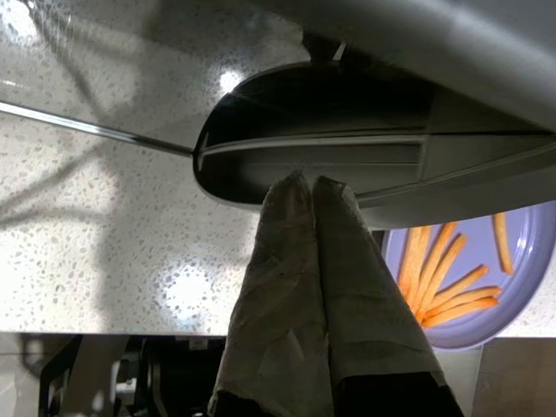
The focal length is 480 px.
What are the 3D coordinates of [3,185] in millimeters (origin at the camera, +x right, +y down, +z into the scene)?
(-165, -14, 280)

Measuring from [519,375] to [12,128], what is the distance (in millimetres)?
1934

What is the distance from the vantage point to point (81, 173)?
0.299 meters

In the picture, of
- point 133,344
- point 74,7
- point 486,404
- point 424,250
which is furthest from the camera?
point 486,404

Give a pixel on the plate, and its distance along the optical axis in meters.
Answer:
(524, 287), 0.456 meters

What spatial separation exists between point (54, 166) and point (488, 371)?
1.772m

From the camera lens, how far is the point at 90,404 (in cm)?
88.1

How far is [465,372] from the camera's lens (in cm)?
165.9

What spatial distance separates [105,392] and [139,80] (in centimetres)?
77.3

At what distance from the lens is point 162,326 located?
33.0 cm

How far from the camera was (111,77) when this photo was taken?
30.1cm

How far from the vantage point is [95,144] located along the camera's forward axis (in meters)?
0.301

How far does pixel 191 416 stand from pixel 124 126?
32.40 inches

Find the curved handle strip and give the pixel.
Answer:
[341,141]

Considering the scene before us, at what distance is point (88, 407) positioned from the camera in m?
0.879

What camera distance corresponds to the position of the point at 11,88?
0.910 ft

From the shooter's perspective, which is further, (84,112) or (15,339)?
(15,339)

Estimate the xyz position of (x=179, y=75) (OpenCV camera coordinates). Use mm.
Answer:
(-67, -89, 319)
